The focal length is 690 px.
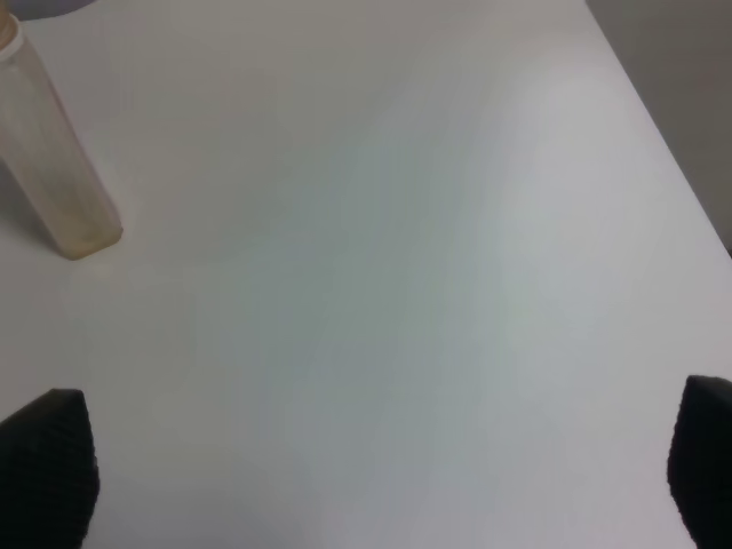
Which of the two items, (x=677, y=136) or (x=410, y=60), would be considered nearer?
(x=410, y=60)

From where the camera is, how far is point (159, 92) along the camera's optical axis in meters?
0.615

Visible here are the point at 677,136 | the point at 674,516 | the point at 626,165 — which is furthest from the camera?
the point at 677,136

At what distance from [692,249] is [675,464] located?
41.2cm

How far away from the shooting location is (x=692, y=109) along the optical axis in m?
1.097

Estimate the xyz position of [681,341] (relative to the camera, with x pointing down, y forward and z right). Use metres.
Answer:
(0.040, 0.445, 0.203)

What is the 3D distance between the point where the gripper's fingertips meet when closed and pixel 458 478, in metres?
0.289

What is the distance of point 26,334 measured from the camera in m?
0.458

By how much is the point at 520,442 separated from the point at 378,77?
36.0 cm

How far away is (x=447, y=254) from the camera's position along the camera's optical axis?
1.617ft

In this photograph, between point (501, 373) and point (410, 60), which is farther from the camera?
point (410, 60)

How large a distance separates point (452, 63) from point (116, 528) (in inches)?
18.48

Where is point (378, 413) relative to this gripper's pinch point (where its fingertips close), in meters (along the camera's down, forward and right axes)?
(0.051, 0.298, 0.004)

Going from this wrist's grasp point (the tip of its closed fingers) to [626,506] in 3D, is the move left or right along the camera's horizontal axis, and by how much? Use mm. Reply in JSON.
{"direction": "right", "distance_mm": 139}

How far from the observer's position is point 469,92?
0.606 m

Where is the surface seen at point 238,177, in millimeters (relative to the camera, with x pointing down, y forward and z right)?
(-80, 545, -99)

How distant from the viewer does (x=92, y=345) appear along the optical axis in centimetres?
45.1

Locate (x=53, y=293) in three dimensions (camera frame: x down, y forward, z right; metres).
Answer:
(0.010, 0.479, -0.214)

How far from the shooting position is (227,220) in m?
0.517

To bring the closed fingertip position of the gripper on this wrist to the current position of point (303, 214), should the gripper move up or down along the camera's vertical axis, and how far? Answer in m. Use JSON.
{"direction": "up", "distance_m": 0.079}

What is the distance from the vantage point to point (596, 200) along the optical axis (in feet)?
1.711

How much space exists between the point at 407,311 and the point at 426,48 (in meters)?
0.301

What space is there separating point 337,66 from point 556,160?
0.719 feet

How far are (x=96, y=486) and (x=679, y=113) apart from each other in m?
1.152

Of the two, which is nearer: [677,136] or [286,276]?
[286,276]

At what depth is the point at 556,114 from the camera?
584 mm

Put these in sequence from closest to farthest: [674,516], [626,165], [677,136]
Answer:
[674,516] → [626,165] → [677,136]
